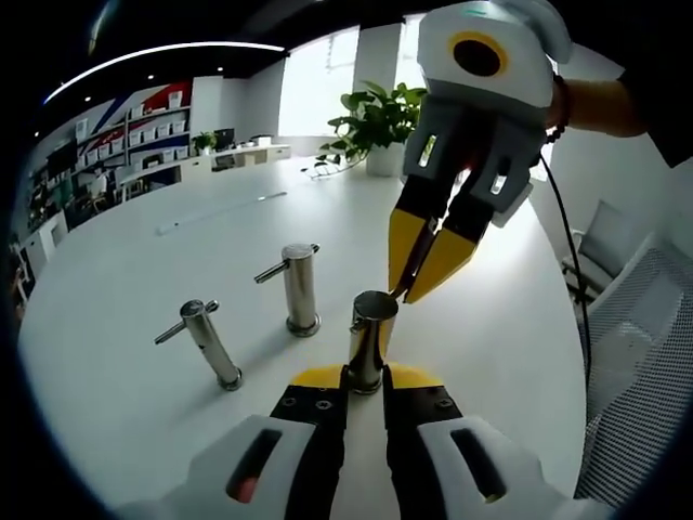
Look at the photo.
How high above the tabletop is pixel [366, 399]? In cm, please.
0.0

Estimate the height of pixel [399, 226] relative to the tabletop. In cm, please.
8.7

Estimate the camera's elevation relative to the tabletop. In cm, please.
13.1

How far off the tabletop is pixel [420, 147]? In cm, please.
13.0

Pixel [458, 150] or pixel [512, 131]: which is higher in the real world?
pixel [512, 131]

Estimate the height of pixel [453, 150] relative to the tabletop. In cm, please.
13.3

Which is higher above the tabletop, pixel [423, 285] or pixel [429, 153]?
pixel [429, 153]

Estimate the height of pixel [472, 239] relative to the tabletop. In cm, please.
9.2

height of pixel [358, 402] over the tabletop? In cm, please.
0.0

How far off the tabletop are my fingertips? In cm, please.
2.2

